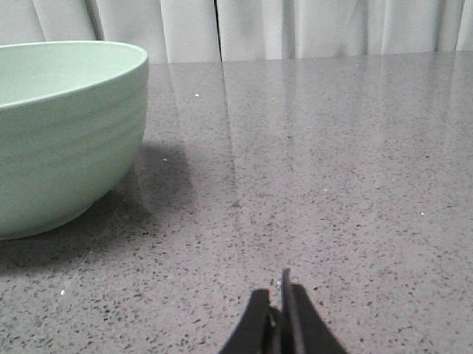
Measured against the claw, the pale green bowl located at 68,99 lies left.
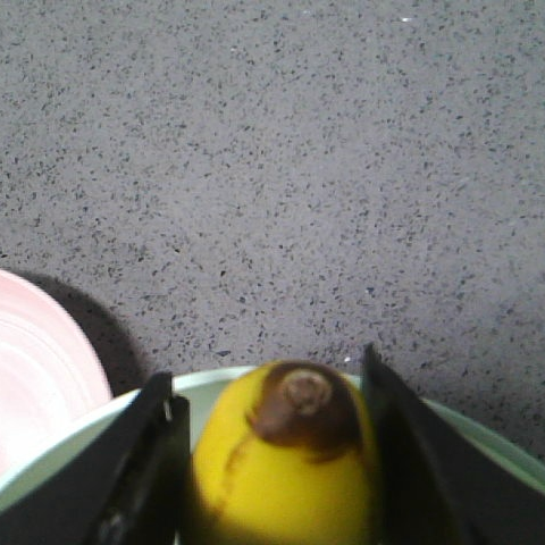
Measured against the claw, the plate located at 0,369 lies left.
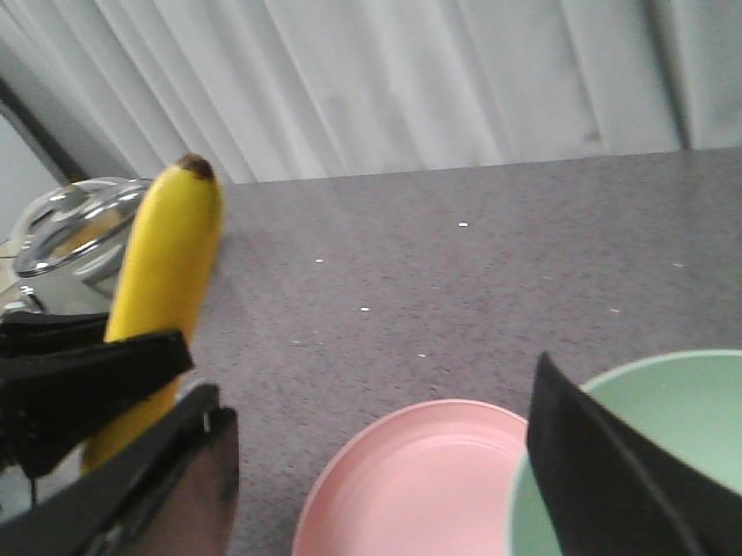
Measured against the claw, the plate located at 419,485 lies right.
